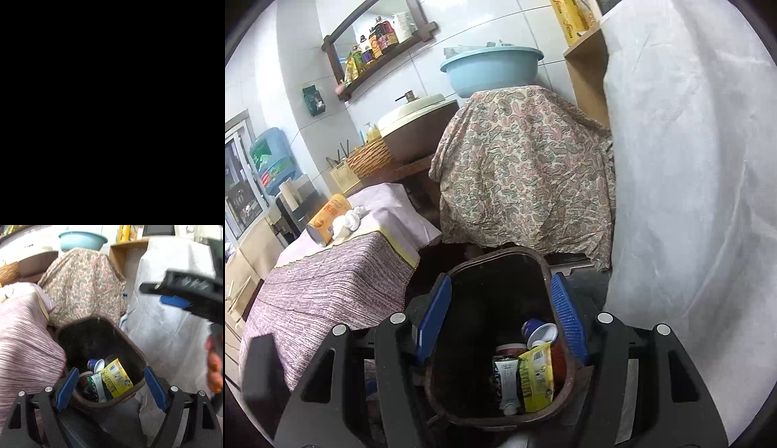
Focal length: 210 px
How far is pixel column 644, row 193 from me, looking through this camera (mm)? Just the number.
210
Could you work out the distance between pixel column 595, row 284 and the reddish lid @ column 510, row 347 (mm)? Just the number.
501
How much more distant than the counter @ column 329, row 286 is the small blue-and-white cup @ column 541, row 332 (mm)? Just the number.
258
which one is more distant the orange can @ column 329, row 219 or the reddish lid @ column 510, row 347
reddish lid
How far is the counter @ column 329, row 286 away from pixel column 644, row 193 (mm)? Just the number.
423
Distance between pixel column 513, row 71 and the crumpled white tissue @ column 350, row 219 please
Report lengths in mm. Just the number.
567
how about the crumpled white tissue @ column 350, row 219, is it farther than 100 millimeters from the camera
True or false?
True
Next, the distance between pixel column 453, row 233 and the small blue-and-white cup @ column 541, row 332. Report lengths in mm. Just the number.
471
